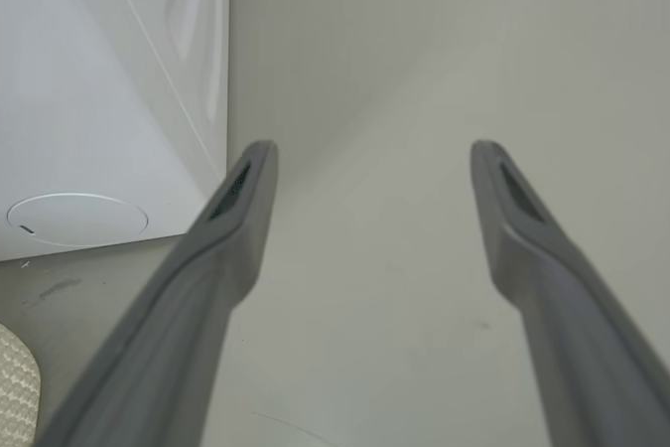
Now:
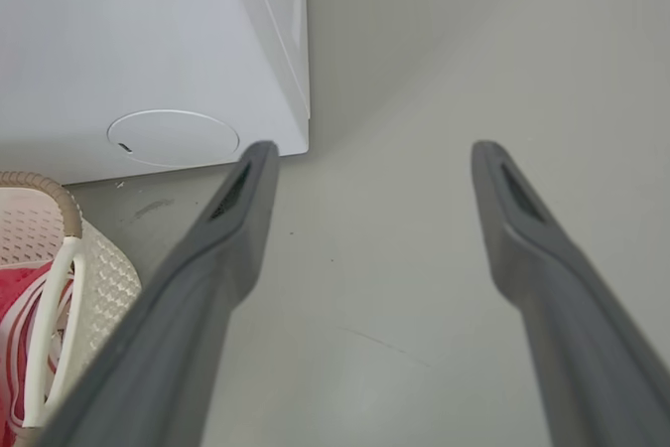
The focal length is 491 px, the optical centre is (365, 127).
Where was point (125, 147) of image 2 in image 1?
[26, 229]
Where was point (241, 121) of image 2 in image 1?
[147, 202]
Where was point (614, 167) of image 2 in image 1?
hidden
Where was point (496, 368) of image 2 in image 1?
[405, 443]
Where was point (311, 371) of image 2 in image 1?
out of view
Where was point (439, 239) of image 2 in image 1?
[352, 312]
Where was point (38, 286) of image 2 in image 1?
out of view
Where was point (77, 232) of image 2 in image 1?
out of view
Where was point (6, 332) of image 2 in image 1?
out of view
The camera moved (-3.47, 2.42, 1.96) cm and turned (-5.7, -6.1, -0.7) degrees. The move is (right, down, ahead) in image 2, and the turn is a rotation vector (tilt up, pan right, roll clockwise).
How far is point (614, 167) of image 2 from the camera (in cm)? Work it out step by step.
In image 1: hidden, so can't triangulate
Estimated depth ≈ 48.7 cm
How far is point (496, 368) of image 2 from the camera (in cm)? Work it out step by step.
In image 1: (405, 443)
Lens distortion: small
With the camera's turn undone = (405, 443) rotated by (5.7, 6.1, 0.7) degrees = (451, 382)
Parallax in x = 451 − 496 = -45 px
Pixels from centre = 451 − 365 = 86 px
Depth = (focal length × move right − pixels from centre × move ahead) / parallax = (491 × (-3.47) − 86 × 1.96) / (-45) = (-1703.77 − 168.56) / (-45) = -1872.33 / (-45) = 41.6 cm
